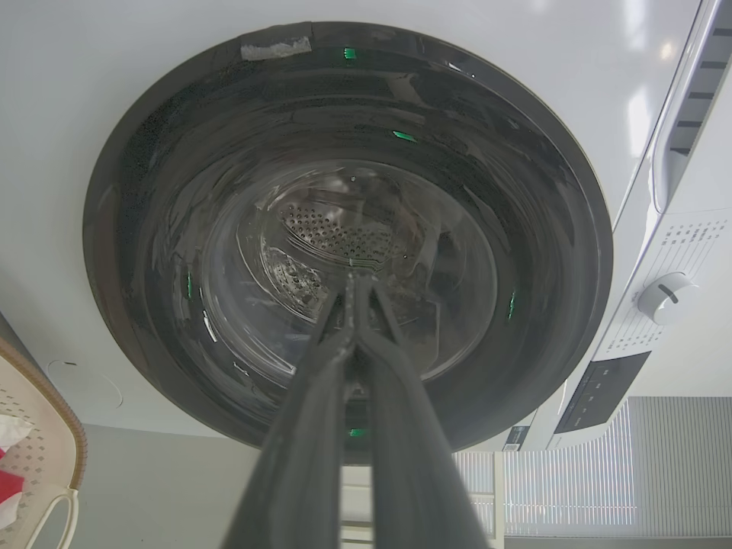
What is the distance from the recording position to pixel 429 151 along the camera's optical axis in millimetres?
297

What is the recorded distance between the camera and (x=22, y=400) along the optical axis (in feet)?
1.346

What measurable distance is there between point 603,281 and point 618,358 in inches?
8.39

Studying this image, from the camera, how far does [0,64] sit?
298 mm

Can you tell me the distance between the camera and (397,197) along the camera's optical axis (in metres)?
0.369

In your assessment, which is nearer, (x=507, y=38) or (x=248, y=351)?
(x=507, y=38)

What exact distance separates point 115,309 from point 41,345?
214 mm

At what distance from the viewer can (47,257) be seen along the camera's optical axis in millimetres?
409

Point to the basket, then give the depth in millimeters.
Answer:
[50,426], 441 millimeters

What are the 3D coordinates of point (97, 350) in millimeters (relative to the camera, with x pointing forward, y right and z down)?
(486, -355, 101)

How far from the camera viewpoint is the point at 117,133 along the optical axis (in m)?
0.304

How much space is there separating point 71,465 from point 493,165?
60.0 cm

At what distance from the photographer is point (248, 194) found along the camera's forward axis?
1.143 ft

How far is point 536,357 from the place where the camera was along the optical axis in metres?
0.391

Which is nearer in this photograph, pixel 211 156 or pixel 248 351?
pixel 211 156

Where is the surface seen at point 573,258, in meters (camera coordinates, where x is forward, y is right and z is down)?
(0.328, 0.182, -0.014)

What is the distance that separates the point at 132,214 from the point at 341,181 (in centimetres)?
19.1
